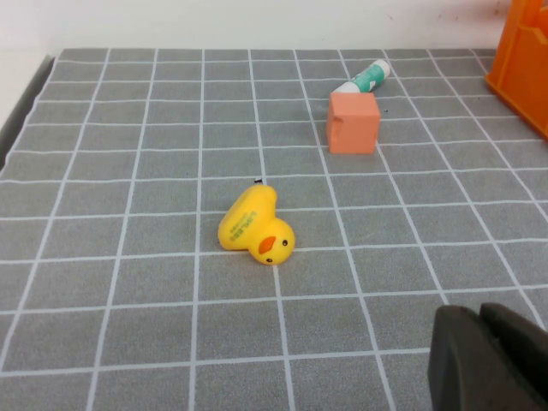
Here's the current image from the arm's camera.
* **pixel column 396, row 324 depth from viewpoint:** 30.1 cm
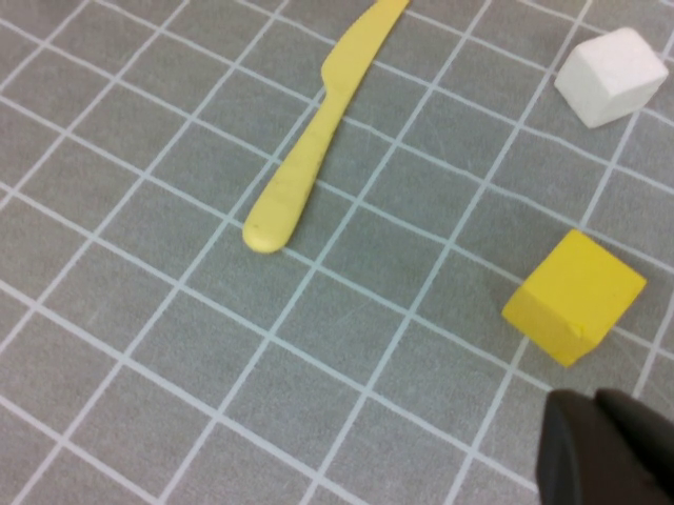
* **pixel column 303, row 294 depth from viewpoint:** 27.6 cm
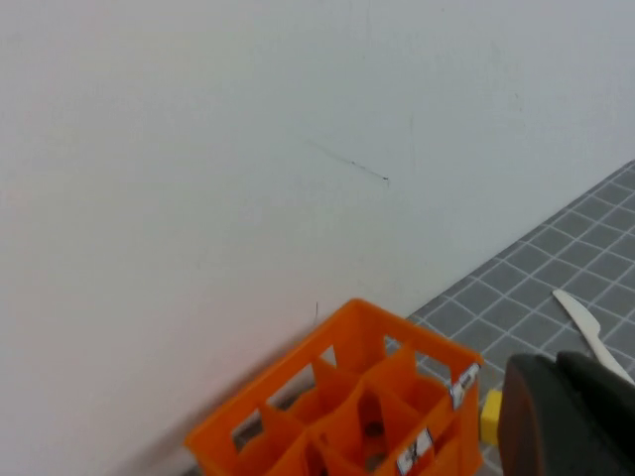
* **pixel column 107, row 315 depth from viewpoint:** 46.4 cm
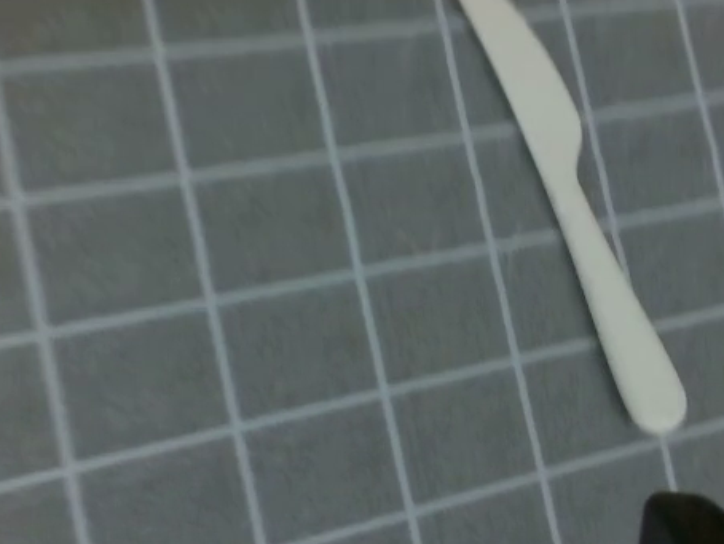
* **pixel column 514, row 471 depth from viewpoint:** 33.4 cm
